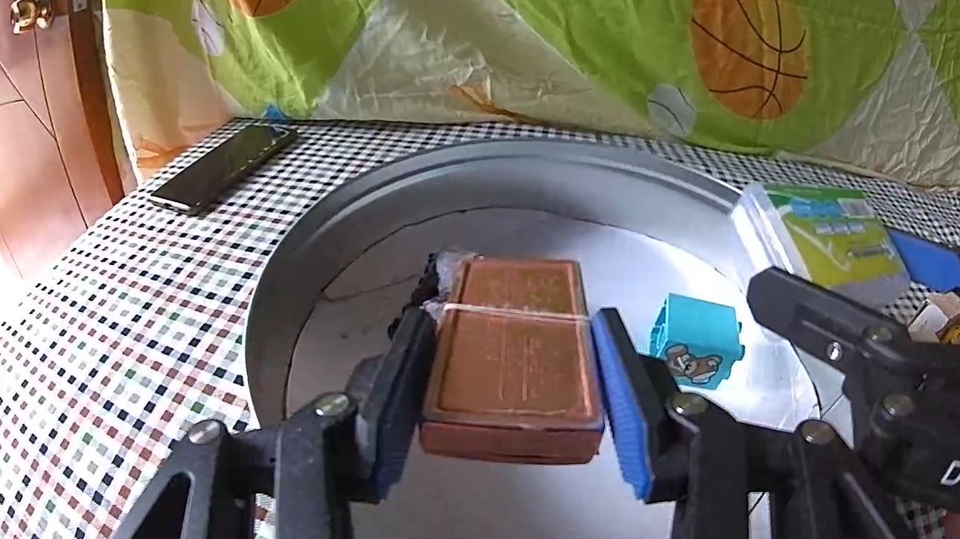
Sweeping your gaze up the frame from its lower edge, which would you notice first, the dark phone or the blue toy block seen at [700, 336]?
(1) the dark phone
(2) the blue toy block
-> 2
Sweeping sideways from the photo's centre, which direction gets you to the dark phone before you hit the edge, right or left?
(1) right
(2) left
-> 2
If the dark phone and the blue toy block seen at [700, 336] were towed in a line straight toward the camera, would the dark phone be in front?
(1) yes
(2) no
-> 2
Which image half, right or left, should the arm drop a lid in so it is on the other side from the dark phone?
(1) right
(2) left
-> 1
